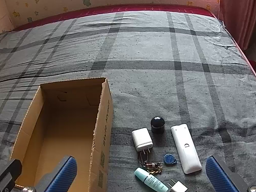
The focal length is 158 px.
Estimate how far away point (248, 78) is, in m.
0.526
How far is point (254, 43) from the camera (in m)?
1.100
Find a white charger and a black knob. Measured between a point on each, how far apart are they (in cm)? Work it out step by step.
White charger: at (141, 138), depth: about 38.6 cm
Black knob: at (157, 124), depth: about 39.8 cm
Offset across the image: about 5.3 cm
Depth offset = 39.8 - 38.6 = 1.2 cm
Distance = sqrt(offset across the image^2 + depth offset^2) = sqrt(5.3^2 + 1.2^2) = 5.4 cm
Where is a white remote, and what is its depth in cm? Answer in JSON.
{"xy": [185, 148], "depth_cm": 37.2}
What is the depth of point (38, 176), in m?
0.336
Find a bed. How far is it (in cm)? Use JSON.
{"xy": [171, 62], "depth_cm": 59.1}
